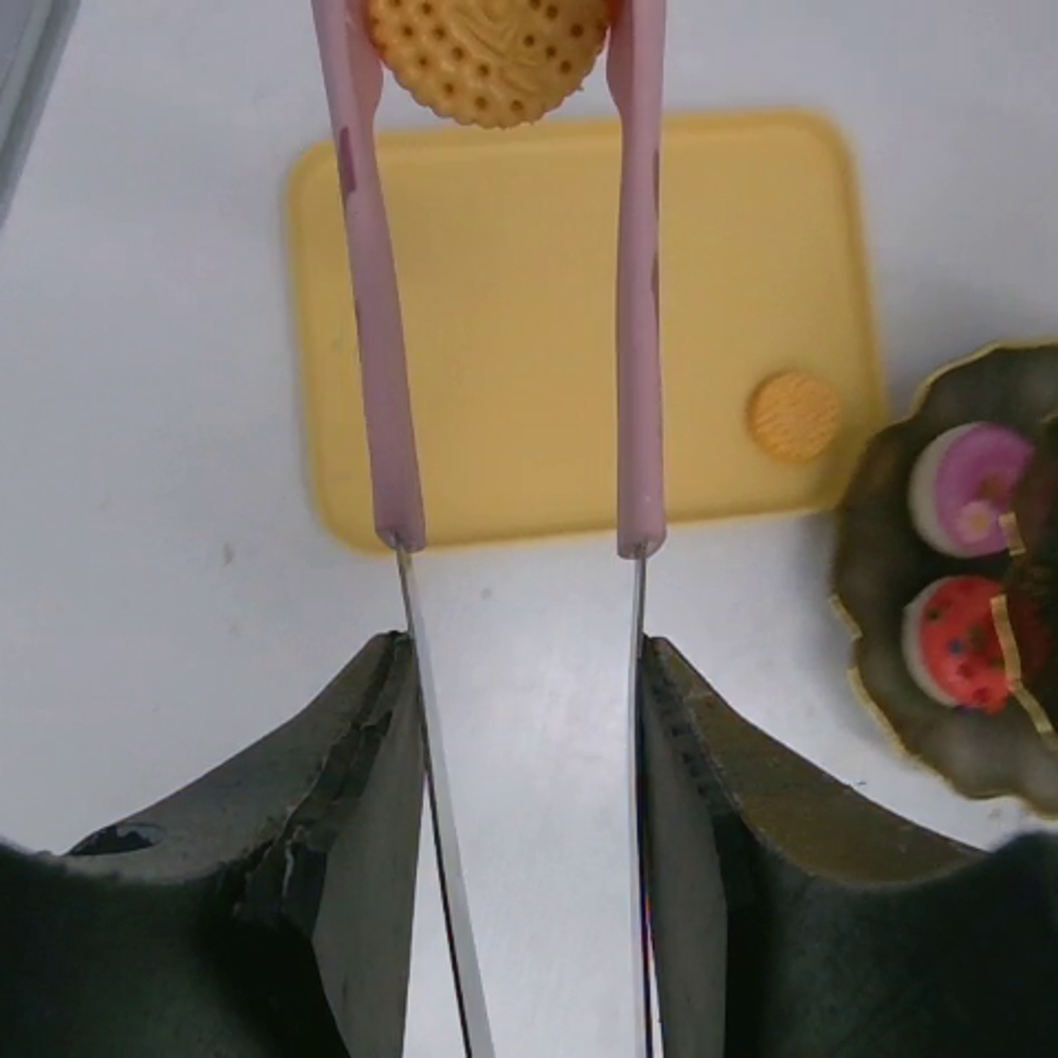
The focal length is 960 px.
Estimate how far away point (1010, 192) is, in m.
0.553
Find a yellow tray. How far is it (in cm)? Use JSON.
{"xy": [501, 197], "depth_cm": 52.2}
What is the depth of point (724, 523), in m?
0.523
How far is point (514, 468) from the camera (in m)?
0.512
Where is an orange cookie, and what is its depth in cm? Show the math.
Location: (794, 413)
Edge pixels: (748, 416), (840, 416)
Size in the image = 840 - 748 = 92 px
True size ~ 5.2 cm
Distance = focal length * true size / size in the image = 960 * 5.2 / 92 = 54.3 cm
